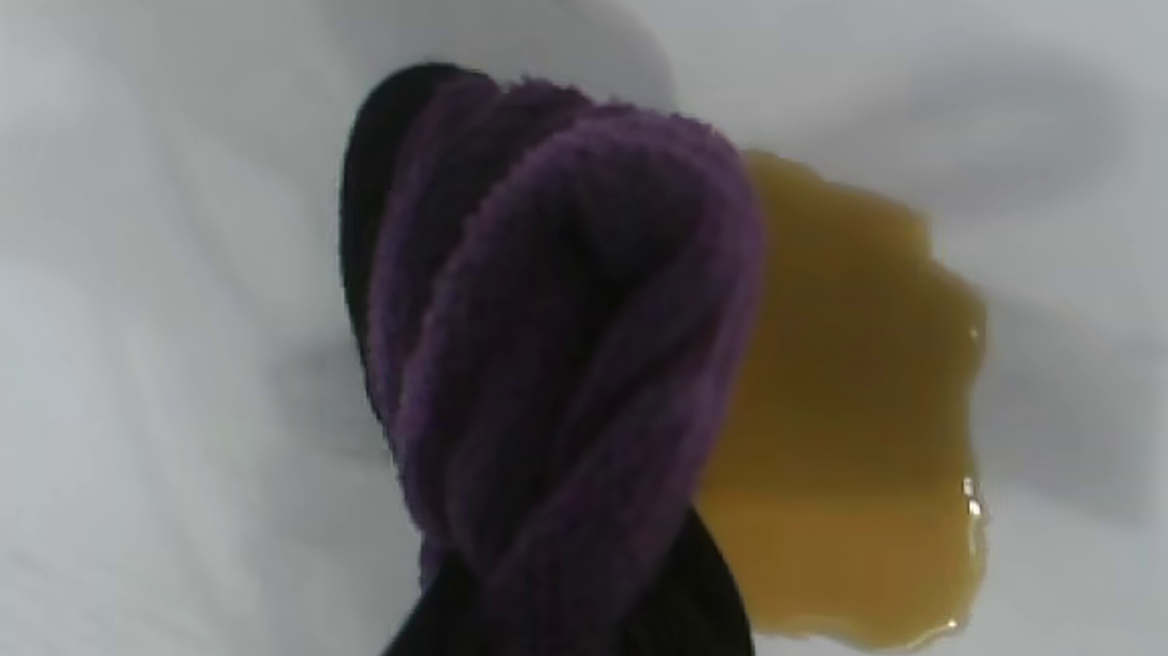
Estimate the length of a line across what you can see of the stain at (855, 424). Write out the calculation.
Physical span ≈ 6.5 cm
Opposite edges: (825, 637), (888, 200)
Span in the image = sqrt((888 - 825)^2 + (637 - 200)^2) = 442 px
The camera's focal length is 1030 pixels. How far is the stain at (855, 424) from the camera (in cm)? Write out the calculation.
Depth = focal length * physical span / span in the image = 1030 * 6.5 / 442 = 15.1 cm
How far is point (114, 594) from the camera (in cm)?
21.3
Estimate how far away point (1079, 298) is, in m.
0.133
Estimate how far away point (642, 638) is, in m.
0.096
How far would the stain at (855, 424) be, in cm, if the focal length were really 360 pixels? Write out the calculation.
Depth = focal length * physical span / span in the image = 360 * 6.5 / 442 = 5.3 cm
